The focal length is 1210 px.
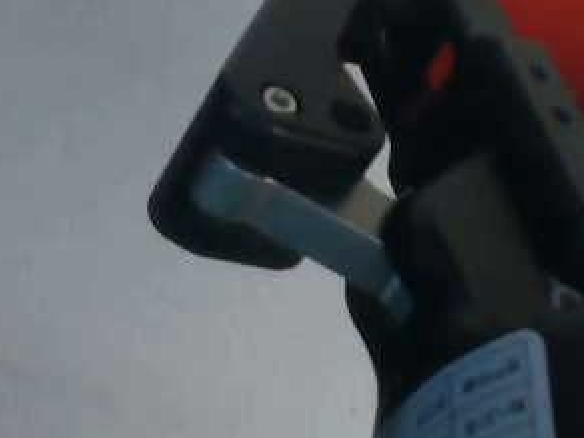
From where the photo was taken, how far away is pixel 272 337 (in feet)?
2.034

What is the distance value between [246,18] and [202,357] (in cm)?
21.9

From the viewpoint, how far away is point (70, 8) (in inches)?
18.74

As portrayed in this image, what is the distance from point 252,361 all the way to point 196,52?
203 mm

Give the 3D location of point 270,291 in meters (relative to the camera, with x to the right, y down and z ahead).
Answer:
(-0.010, 0.035, 0.593)

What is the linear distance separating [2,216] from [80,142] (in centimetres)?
6.2

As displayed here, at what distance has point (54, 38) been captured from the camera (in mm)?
487

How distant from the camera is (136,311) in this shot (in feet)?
1.997

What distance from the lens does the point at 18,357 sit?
639 mm

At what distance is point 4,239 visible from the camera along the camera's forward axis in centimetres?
57.4

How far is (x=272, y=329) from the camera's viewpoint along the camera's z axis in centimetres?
61.5

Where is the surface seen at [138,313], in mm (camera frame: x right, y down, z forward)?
(-75, 46, 610)

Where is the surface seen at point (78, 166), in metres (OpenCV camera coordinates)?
(-0.092, -0.023, 0.538)

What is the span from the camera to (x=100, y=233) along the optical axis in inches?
22.41

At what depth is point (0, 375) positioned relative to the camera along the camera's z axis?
651 mm
